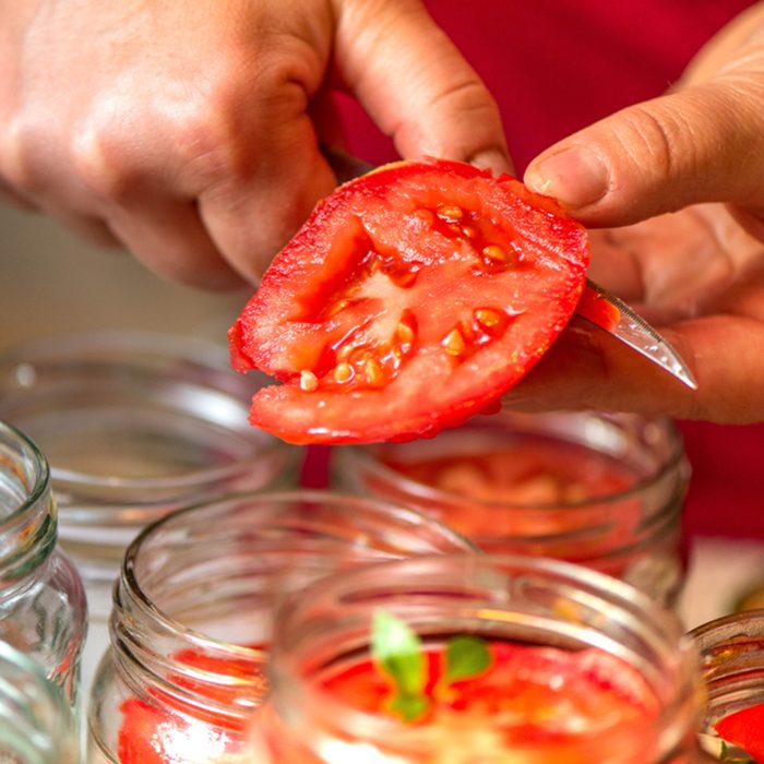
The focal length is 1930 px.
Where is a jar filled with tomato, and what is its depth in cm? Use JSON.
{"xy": [477, 667], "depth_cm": 35.1}
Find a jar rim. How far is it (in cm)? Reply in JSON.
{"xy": [544, 568], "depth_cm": 36.7}
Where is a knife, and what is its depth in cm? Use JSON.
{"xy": [586, 306], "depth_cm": 45.0}
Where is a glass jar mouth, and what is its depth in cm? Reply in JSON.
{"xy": [465, 617], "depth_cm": 36.7}
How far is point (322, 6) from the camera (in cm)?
53.1
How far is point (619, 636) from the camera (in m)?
0.357
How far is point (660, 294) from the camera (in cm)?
61.3
